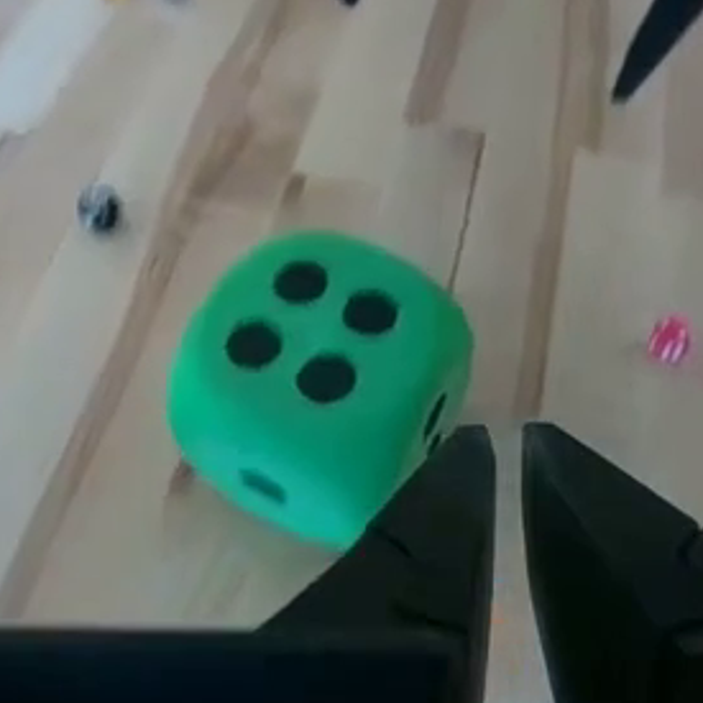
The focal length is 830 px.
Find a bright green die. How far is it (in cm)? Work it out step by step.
Position in the image: (320, 364)
Opposite edges: (220, 492), (408, 266)
Size in pixels = √((408 − 220)² + (492 − 266)²) = 294 px
Physical size ≈ 9.3 cm
Distance from the camera = focal length × physical size ÷ size in pixels = 830 × 9.3 ÷ 294 = 26.3 cm
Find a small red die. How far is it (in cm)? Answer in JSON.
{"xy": [673, 338], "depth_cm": 33.6}
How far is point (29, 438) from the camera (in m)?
0.315
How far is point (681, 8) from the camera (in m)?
0.212
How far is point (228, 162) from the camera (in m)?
0.398
